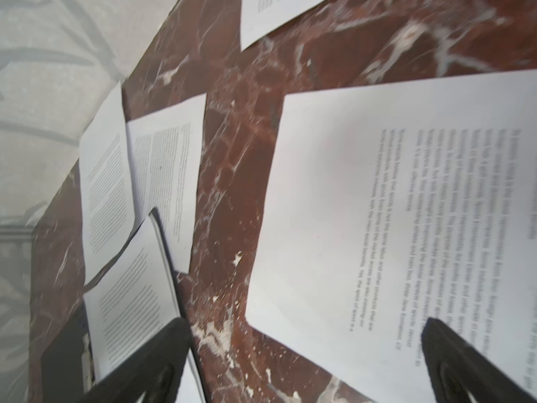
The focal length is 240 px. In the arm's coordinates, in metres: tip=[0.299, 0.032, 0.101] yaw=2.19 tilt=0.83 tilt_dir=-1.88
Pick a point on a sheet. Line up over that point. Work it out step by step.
Sheet: pixel (457, 199)
Going straight down, the gripper lands at: (372, 286)
Offset right in the picture ≈ 0.057 m
Offset up in the picture ≈ 0.055 m
Picture right, in the arm's axes = (cos(yaw), sin(yaw)) = (cos(2.19), sin(2.19)) = (-0.580, 0.814)
Picture up, in the arm's axes = (-sin(yaw), cos(yaw)) = (-0.814, -0.580)
Move = offset right × picture right + offset up × picture up = 0.057 × (-0.580, 0.814) + 0.055 × (-0.814, -0.580) = (-0.078, 0.014) m
Target = tip + move = (0.299, 0.032) + (-0.078, 0.014) = (0.221, 0.046) m
Length of the move = √((-0.078)² + 0.014²) = 0.079 m
Already lined up (within 0.02 m)? 0.079 ≥ 0.02, so no
